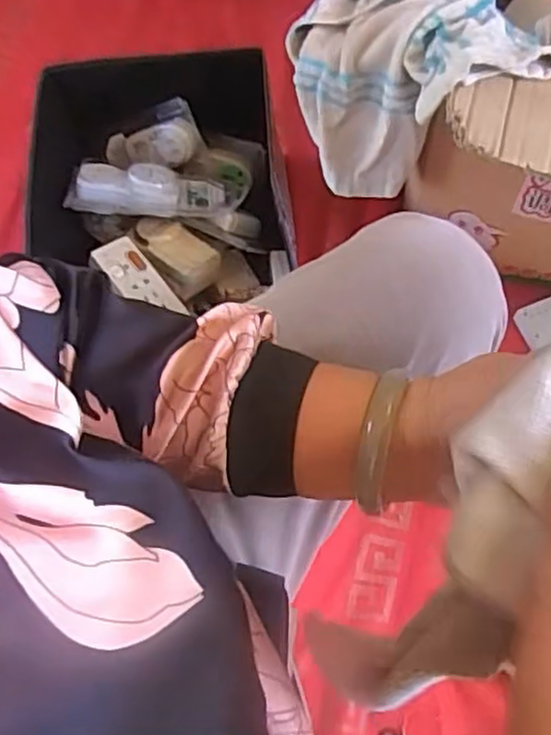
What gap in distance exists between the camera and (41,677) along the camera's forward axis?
8.69 inches

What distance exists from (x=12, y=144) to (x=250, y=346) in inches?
39.00

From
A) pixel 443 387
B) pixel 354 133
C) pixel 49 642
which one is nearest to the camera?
pixel 49 642

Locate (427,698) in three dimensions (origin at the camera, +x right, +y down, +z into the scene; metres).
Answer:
(0.169, 0.369, 0.755)

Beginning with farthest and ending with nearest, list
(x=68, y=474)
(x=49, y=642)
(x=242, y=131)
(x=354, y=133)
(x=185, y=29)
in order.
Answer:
(x=185, y=29)
(x=242, y=131)
(x=354, y=133)
(x=68, y=474)
(x=49, y=642)

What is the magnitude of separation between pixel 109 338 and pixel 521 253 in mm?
649

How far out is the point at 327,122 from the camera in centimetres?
72.9

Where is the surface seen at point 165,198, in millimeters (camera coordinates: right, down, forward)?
(-137, -212, 888)

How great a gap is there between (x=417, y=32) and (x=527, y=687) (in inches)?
22.86

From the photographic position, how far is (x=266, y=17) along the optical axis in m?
1.227

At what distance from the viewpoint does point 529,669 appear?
210 mm

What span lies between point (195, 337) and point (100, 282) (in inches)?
2.39

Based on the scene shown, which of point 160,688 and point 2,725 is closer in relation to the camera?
point 2,725

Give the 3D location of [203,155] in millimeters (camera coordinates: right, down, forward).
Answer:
(-100, -295, 983)

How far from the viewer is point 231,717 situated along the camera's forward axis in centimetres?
23.9

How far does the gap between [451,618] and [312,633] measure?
0.090 metres

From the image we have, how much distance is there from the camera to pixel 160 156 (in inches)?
36.69

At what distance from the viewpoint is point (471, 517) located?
246 millimetres

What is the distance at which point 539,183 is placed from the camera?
735 millimetres

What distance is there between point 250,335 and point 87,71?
69.9cm

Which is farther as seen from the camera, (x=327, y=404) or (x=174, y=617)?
(x=327, y=404)

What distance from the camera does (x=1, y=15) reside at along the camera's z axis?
125.6 cm

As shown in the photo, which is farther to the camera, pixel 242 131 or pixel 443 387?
pixel 242 131
